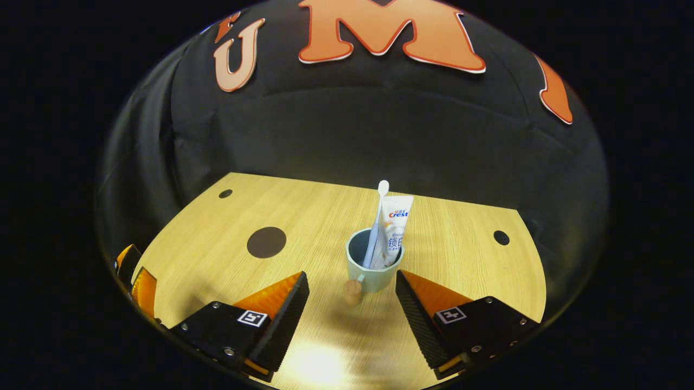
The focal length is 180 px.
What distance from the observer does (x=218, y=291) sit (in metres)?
0.229

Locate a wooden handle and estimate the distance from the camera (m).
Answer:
(352, 292), 0.189 m

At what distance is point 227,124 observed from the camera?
47.0cm

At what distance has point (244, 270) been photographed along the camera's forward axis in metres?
0.282

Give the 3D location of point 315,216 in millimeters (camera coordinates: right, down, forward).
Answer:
(-80, 48, 421)

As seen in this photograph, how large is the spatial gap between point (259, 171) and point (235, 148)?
15.3 cm

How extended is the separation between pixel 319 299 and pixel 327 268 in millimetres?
70

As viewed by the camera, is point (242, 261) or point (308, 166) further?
point (308, 166)

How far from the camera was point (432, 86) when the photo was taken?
22.9cm

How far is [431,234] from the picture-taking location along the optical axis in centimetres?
35.4

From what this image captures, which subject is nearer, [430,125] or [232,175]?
[430,125]

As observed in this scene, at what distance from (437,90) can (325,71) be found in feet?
0.765

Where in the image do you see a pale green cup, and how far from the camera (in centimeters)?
(379, 281), 21.7 centimeters

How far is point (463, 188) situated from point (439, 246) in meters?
0.191

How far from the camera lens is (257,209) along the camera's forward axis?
17.83 inches

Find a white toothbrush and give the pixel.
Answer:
(378,219)

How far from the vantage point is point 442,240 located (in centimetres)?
33.5

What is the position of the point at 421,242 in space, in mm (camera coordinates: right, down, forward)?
(158, 105, 338)

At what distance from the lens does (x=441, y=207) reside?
0.424 metres

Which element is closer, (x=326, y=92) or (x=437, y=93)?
(x=437, y=93)

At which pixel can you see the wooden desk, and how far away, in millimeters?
(461, 260), 283 millimeters

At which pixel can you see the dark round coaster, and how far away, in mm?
(266, 242), 350 mm
